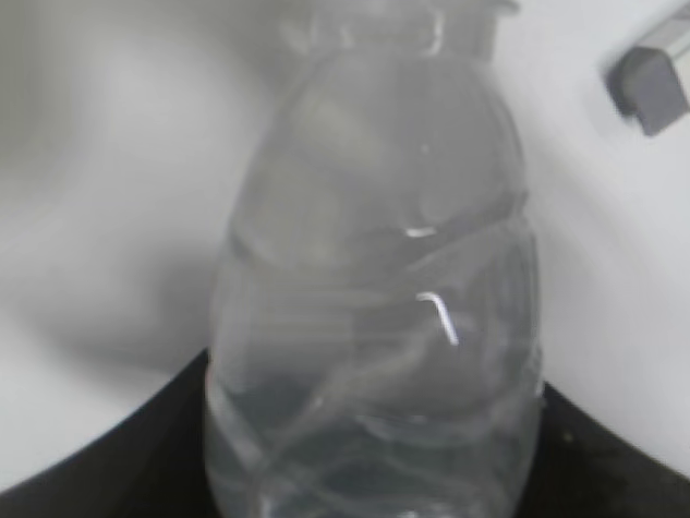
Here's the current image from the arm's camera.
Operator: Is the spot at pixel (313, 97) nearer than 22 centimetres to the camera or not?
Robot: yes
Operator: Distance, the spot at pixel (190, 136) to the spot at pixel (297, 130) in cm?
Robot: 2.2 centimetres
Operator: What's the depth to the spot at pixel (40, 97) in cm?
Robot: 10.1 centimetres
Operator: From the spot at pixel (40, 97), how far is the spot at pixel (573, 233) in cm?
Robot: 11.9 centimetres
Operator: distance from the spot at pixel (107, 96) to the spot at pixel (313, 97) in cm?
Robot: 4.0 centimetres
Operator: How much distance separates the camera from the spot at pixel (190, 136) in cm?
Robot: 10.8 centimetres
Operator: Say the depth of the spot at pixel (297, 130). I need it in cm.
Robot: 11.4 centimetres
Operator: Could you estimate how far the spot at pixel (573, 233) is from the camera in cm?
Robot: 13.1 centimetres
